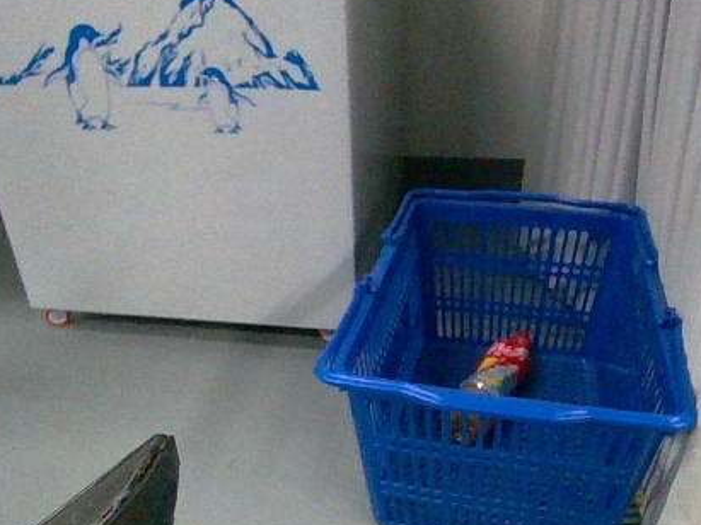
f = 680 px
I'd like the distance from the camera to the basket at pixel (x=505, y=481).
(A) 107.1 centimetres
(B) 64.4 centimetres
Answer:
(B)
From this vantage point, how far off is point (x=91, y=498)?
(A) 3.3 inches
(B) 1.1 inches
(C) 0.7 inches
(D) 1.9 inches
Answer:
(A)
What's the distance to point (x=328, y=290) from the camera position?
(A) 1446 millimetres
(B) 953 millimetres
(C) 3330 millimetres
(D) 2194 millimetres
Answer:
(B)
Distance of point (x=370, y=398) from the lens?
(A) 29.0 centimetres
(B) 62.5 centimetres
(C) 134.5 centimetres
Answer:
(B)
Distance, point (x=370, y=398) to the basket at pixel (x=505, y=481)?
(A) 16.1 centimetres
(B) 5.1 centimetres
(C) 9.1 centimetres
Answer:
(A)
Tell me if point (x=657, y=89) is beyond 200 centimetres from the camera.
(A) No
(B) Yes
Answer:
(A)
